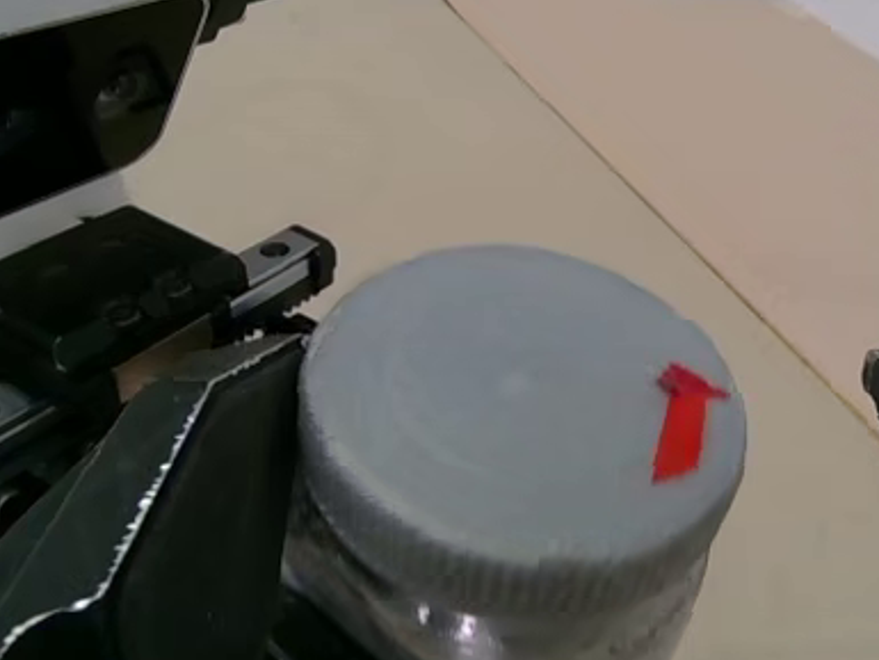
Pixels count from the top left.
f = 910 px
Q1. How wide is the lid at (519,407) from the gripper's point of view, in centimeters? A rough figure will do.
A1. Approximately 5 cm.

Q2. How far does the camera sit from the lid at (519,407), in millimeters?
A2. Depth: 88 mm.

